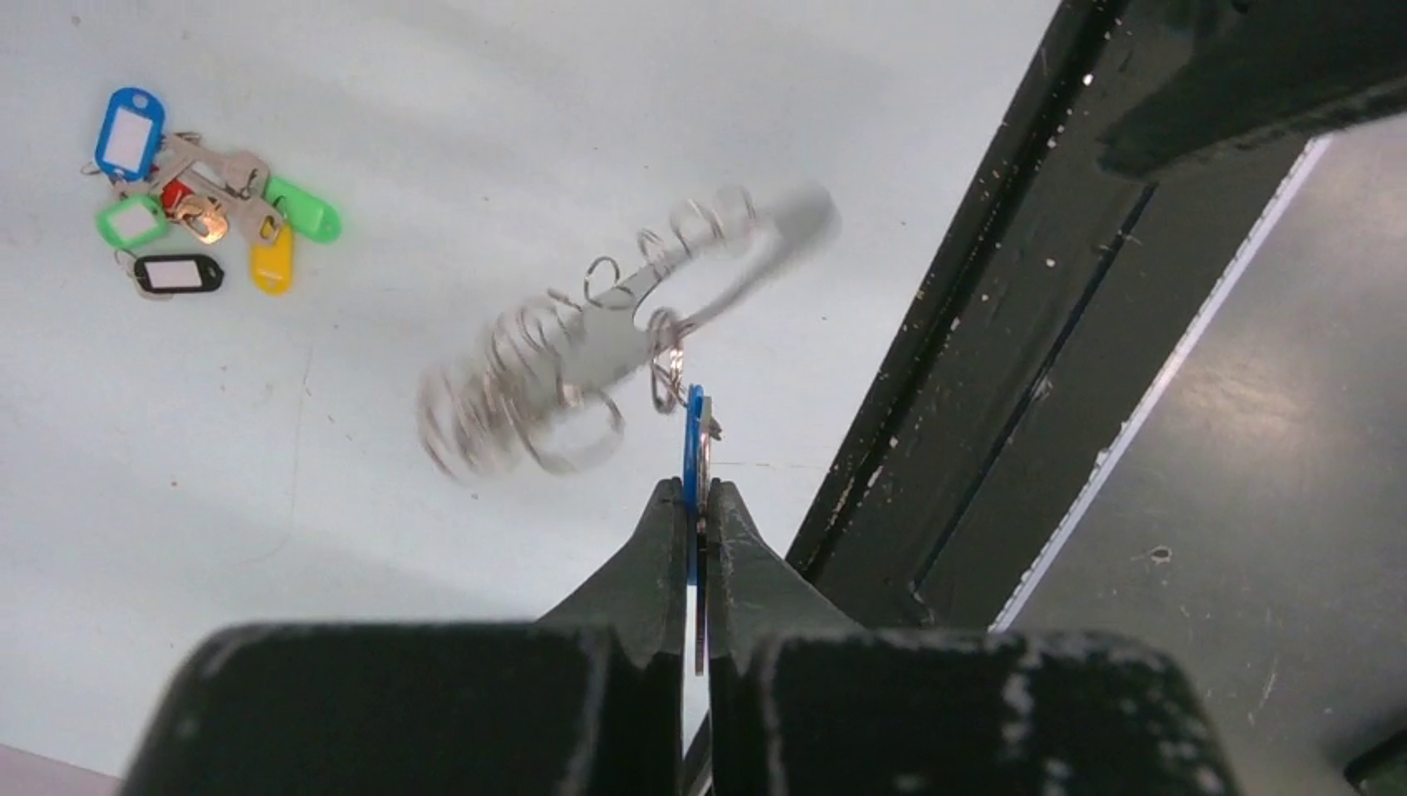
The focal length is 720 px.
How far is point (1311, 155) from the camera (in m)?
0.36
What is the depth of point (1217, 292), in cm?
38.1
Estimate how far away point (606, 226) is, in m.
0.38
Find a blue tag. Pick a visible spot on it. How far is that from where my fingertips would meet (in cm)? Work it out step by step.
Where the fingertips would meet: at (700, 490), depth ≈ 14.9 cm
Blue tag: at (130, 140), depth ≈ 36.6 cm
Ahead = object depth - fingertip depth = 36.6 - 14.9 = 21.7 cm
Right of the fingertips ≈ -29.8 cm
Down from the fingertips ≈ -15.3 cm
Straight-line distance = sqrt(ahead^2 + right^2 + down^2) = sqrt(21.7^2 + (-29.8)^2 + (-15.3)^2) = 39.9 cm
